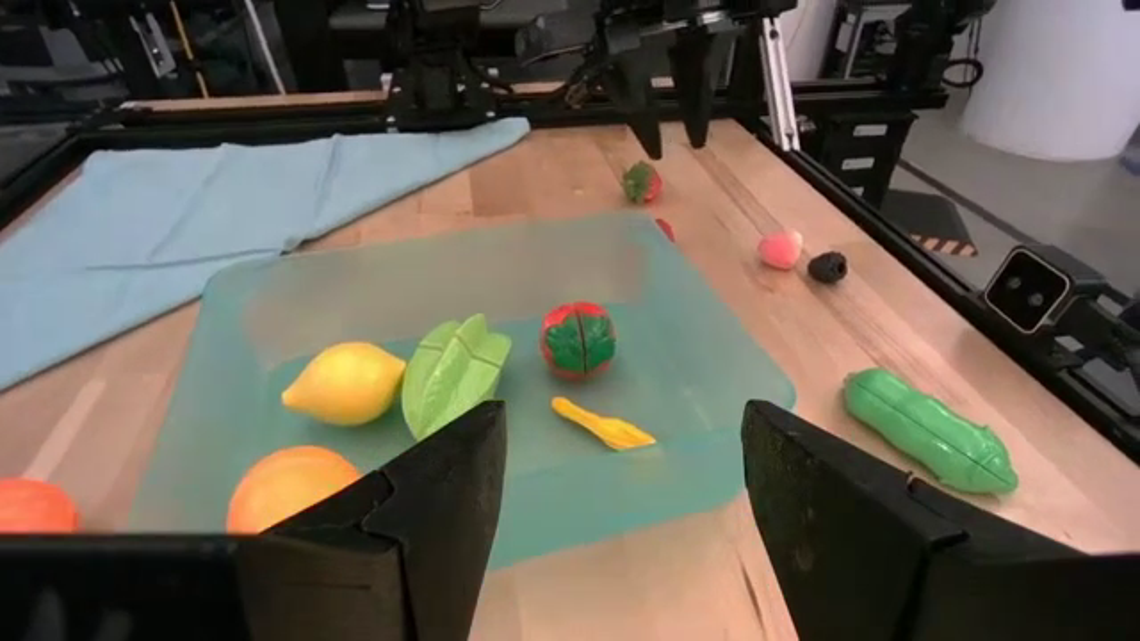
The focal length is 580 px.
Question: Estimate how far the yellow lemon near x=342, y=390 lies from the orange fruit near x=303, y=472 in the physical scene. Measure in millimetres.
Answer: 69mm

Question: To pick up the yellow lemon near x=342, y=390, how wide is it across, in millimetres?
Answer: 46mm

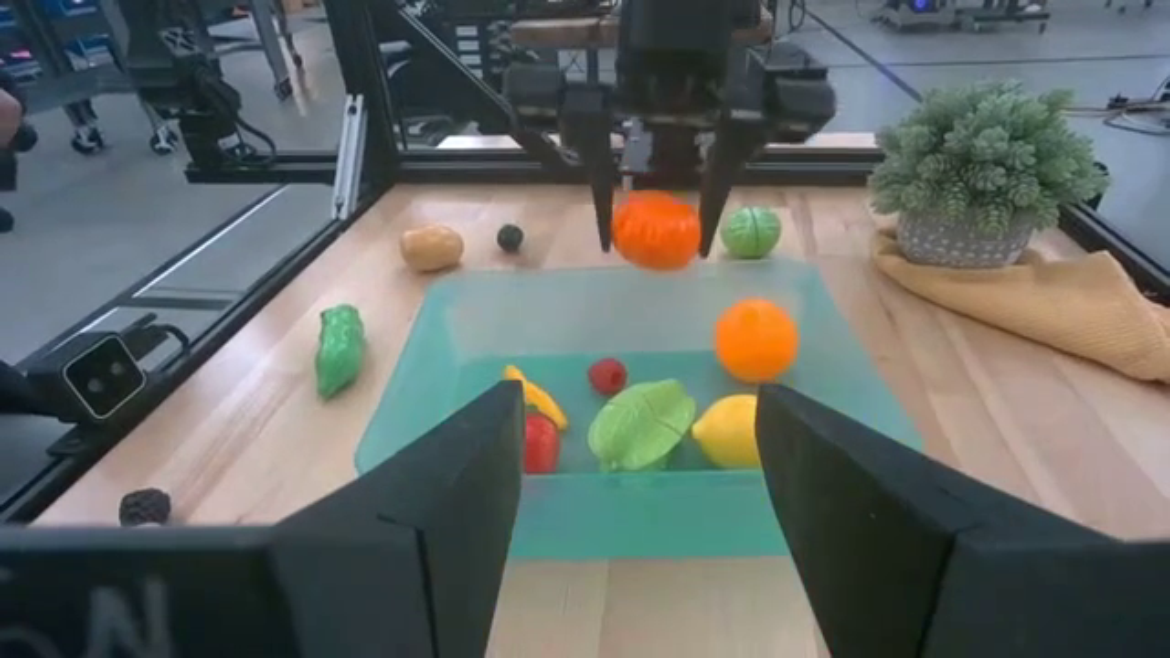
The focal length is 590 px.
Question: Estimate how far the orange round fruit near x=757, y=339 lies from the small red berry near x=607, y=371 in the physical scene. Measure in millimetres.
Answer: 98mm

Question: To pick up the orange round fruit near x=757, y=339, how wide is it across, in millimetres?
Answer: 51mm

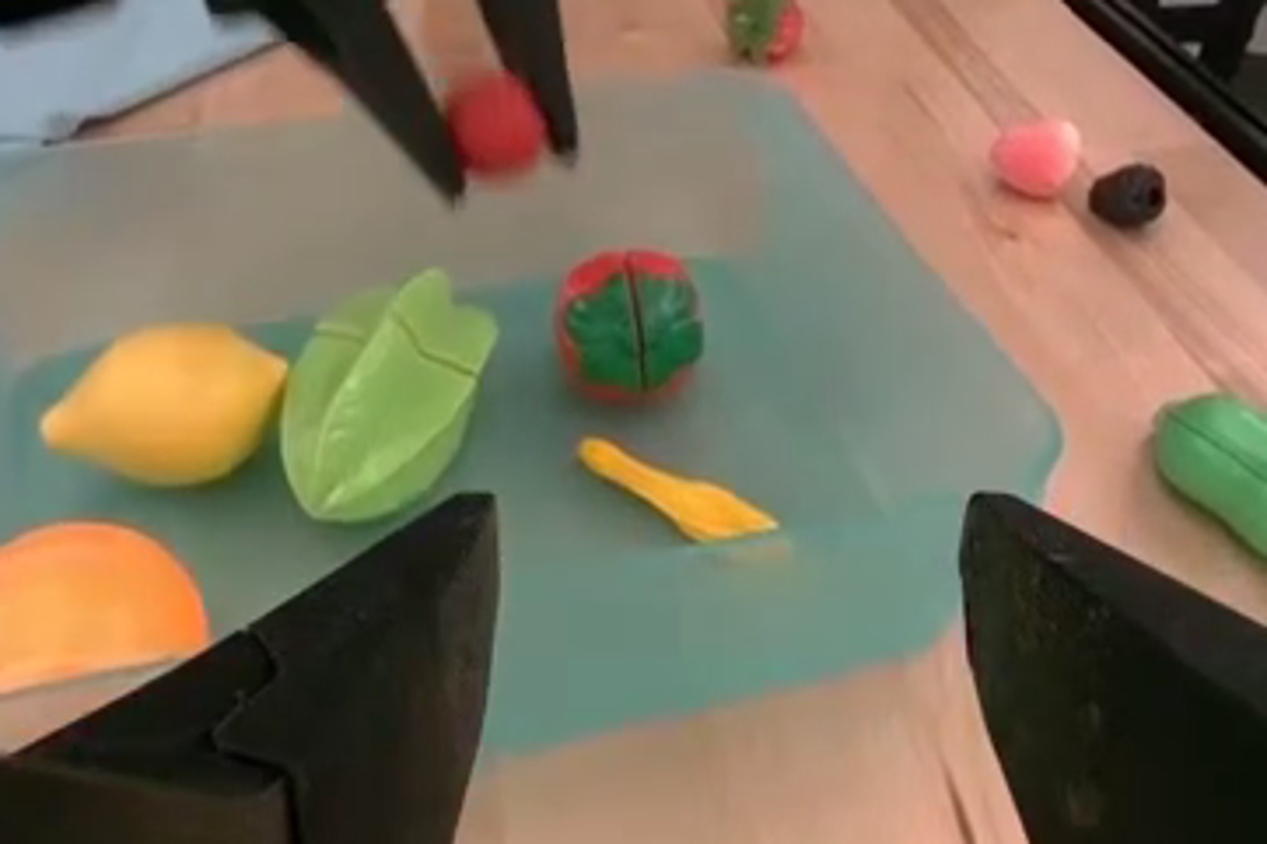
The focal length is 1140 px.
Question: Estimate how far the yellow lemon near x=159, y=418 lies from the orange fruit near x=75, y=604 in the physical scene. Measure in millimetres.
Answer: 76mm

